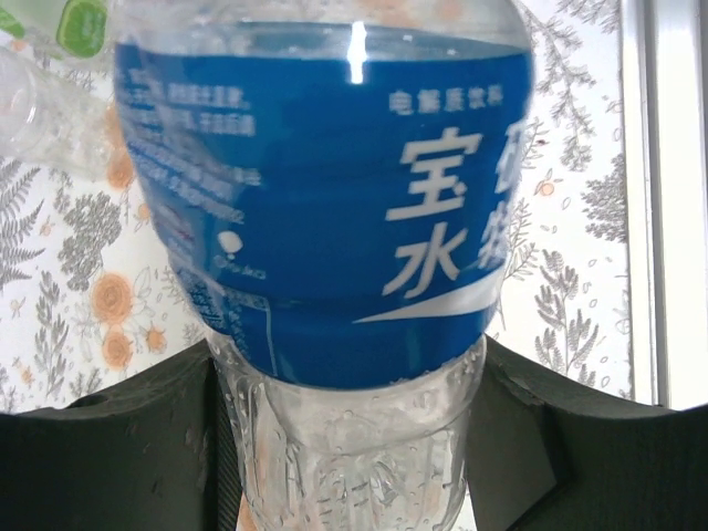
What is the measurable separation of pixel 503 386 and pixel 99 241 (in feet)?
1.215

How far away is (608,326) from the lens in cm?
26.4

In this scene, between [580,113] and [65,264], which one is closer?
[580,113]

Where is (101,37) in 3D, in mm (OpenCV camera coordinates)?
(-195, -180, 336)

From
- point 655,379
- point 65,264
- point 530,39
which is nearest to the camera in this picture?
point 655,379

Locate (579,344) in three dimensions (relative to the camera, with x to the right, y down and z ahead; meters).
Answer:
(0.143, 0.049, 0.268)

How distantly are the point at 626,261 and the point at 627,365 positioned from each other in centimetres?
6.3

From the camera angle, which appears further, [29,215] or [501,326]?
[29,215]

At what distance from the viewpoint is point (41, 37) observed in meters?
0.309

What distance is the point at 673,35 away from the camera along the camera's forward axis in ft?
0.854

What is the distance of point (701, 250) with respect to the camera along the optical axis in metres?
0.253

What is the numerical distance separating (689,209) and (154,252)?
0.372 metres

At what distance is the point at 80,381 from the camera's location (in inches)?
14.22

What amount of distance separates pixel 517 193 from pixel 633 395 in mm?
142

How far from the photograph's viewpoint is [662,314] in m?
0.257

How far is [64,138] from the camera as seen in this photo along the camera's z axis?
325 mm

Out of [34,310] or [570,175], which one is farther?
[34,310]

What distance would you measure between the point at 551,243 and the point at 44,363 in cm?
41.6

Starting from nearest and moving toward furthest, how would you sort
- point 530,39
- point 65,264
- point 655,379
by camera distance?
1. point 655,379
2. point 530,39
3. point 65,264

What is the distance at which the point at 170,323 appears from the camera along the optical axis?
0.341 m

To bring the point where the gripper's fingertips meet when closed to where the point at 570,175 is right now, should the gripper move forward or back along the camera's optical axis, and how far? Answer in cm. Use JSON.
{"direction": "forward", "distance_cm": 12.3}

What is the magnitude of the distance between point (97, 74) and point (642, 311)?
0.450 meters

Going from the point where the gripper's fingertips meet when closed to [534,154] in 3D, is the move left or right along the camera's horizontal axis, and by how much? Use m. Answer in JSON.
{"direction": "right", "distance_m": 0.118}

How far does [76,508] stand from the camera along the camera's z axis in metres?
0.036

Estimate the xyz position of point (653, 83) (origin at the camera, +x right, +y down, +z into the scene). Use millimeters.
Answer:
(186, -112, 262)

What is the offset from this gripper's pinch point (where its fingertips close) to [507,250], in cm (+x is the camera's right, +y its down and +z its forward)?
(10.1, -2.9, 13.1)

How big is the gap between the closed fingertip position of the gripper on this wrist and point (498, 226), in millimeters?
167
